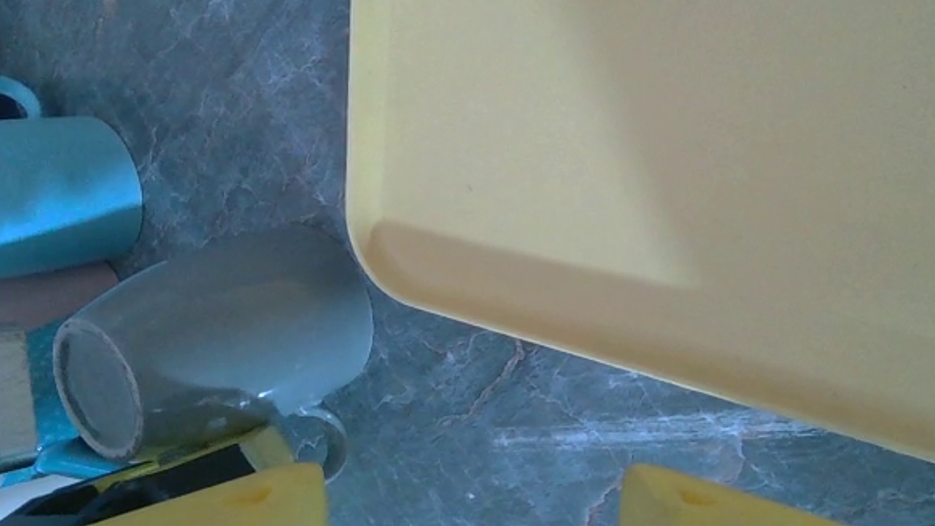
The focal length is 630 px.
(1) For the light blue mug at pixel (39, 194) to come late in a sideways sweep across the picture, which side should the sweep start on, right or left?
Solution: right
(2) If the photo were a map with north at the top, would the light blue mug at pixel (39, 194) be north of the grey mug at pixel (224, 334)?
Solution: yes
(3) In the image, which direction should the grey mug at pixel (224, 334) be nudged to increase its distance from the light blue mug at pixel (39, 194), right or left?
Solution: right
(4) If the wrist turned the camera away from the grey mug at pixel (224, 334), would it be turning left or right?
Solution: right
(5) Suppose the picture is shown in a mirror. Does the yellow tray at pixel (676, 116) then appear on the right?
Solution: no
